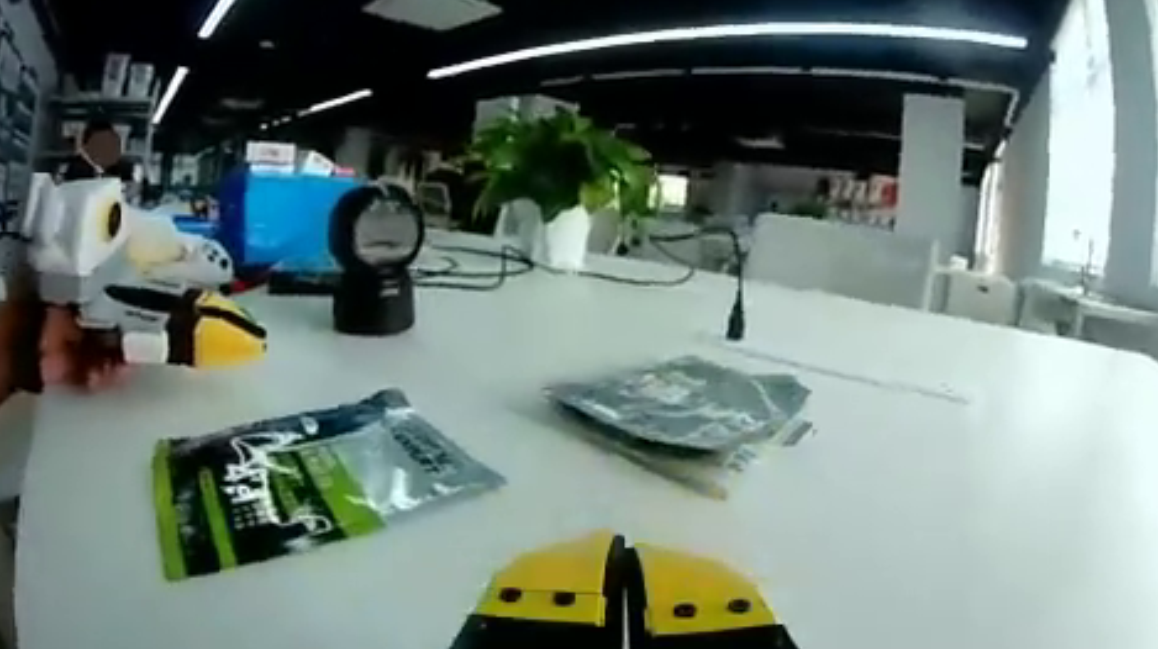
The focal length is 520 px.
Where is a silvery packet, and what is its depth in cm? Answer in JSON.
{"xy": [682, 408], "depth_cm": 32.2}
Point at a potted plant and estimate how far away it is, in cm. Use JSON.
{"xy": [561, 188], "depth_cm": 93.5}
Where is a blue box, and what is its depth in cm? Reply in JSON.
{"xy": [280, 215], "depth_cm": 62.3}
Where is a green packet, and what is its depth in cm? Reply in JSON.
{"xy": [307, 477], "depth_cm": 18.4}
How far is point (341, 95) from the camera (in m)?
5.097
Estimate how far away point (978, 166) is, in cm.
513.9
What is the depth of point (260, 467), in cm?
17.9
